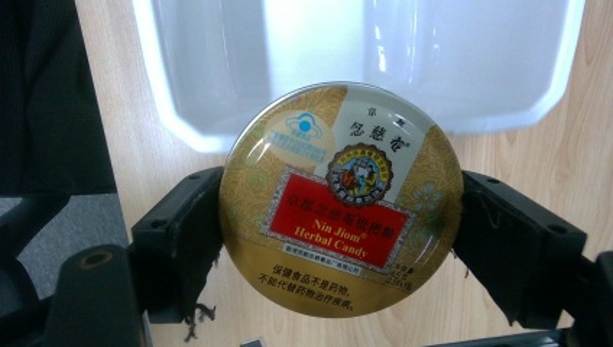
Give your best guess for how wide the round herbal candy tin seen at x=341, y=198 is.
6.6 centimetres.
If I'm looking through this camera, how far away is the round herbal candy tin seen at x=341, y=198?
8.3 centimetres.
